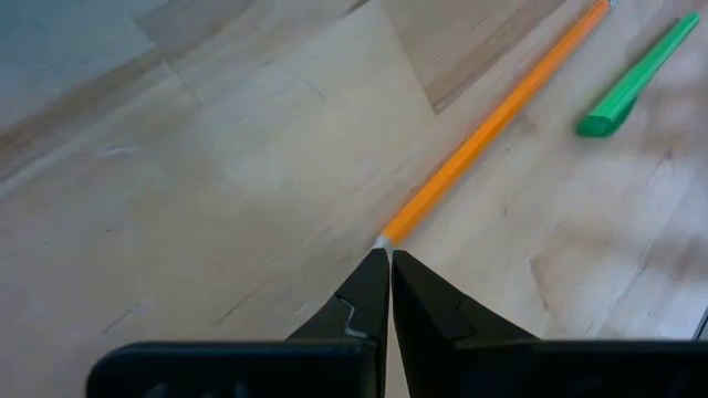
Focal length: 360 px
Need to know how much deeper the green marker at pixel (639, 75) is than the orange pencil at pixel (502, 110). No need to be exact.
Answer: about 5 cm
What's the camera's distance to the spot at pixel (600, 175)? No need to be exact.
Answer: about 20 cm
Work out whether the spot at pixel (10, 243) or the spot at pixel (517, 131) is the more distant one.
Answer: the spot at pixel (517, 131)
What's the range from the camera to the spot at pixel (600, 84)? No need to be exact.
Answer: about 19 cm
Where along the depth axis is the spot at pixel (102, 67), counting from the camera? No need to be exact.
Answer: about 8 cm
Report the depth value at the spot at pixel (253, 76). No need to be exact.
Answer: about 10 cm
